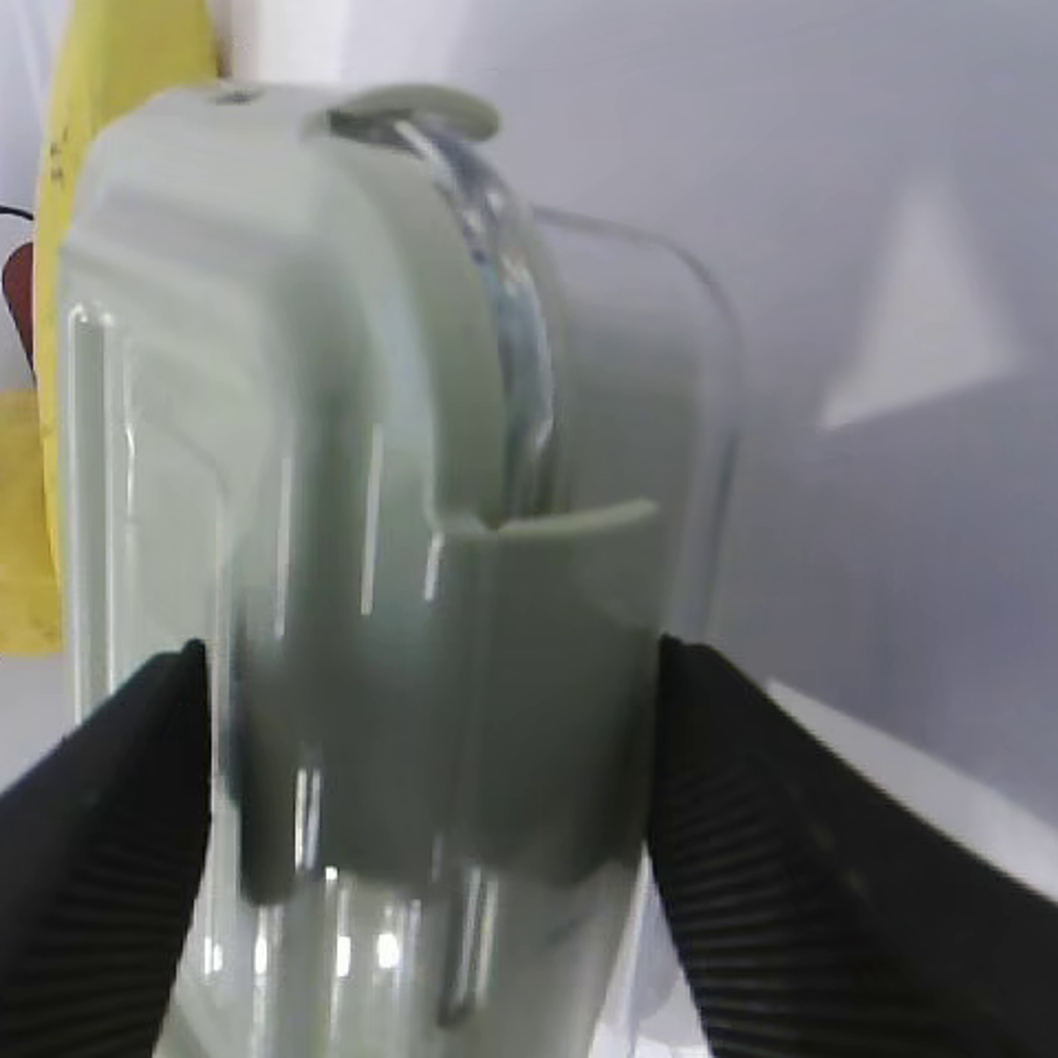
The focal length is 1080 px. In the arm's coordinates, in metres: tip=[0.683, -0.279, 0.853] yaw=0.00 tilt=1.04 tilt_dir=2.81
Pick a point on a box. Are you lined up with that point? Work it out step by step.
Box: at (360, 439)
Spot straight below the gripper: (422, 715)
Offset right in the picture ≈ 0.018 m, ignoring height (the point only appears left of the landing spot because of the viewpoint)
Offset up in the picture ≈ 0.033 m
Picture right, in the arm's axes = (cos(yaw), sin(yaw)) = (cos(0.00), sin(0.00)) = (1.000, 0.000)
Picture up, in the arm's axes = (-sin(yaw), cos(yaw)) = (0.000, 1.000)
Move = offset right · picture right + offset up · picture up = 0.018 · (1.000, 0.000) + 0.033 · (0.000, 1.000) = (0.018, 0.033) m
Goal = tip + move = (0.683, -0.279) + (0.018, 0.033) = (0.701, -0.246) m
Length of the move = √(0.018² + 0.033²) = 0.038 m
Lined up (within 0.02 m)? 0.038 ≥ 0.02, so no
